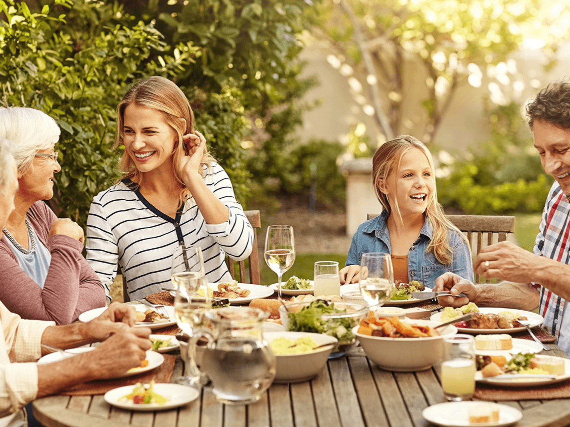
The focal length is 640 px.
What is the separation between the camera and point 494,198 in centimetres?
1011

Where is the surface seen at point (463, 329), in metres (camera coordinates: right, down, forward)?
(0.59, 0.38, 2.09)

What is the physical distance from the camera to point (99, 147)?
393 centimetres

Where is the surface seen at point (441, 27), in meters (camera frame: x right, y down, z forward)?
(2.54, -3.02, 10.32)

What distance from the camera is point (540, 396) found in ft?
5.21

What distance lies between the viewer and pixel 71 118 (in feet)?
12.3

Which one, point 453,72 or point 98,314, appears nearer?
point 98,314

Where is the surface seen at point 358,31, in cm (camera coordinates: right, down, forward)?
(121, -299, 1044)

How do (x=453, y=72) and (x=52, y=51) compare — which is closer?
(x=52, y=51)

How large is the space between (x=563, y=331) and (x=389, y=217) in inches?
43.9

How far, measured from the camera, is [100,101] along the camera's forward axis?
13.1 feet

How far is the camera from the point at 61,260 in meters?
2.38

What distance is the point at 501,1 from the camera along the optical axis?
32.7 feet

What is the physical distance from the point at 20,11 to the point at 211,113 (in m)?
1.90

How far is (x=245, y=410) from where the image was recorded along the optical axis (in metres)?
1.55

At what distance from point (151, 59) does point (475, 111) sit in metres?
8.57

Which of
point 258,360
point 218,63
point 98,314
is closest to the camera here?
point 258,360

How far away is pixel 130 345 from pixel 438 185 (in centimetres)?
950

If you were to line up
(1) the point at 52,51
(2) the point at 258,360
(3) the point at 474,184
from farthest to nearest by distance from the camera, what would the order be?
(3) the point at 474,184
(1) the point at 52,51
(2) the point at 258,360

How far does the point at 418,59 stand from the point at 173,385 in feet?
35.9

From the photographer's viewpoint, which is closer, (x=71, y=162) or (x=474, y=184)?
(x=71, y=162)

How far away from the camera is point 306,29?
18.2 feet

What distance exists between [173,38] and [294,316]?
3.21 m
